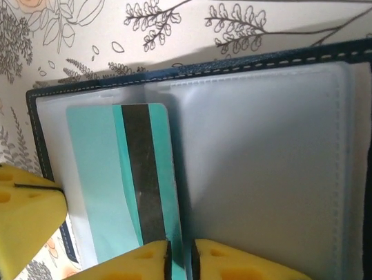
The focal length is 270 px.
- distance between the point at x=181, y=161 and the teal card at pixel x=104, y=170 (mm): 40
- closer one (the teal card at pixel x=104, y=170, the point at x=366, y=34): point at x=366, y=34
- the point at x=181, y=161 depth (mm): 95
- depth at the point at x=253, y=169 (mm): 79
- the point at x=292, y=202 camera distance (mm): 74
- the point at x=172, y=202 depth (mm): 95
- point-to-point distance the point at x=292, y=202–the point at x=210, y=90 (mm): 40
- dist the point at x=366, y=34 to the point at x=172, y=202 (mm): 73
